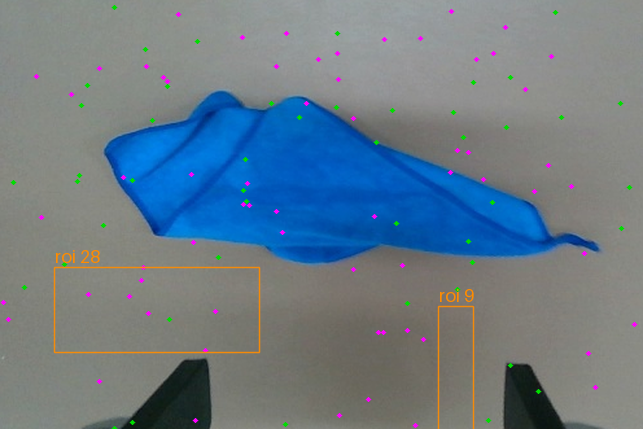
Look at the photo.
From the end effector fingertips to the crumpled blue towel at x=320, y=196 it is 27.8 cm.
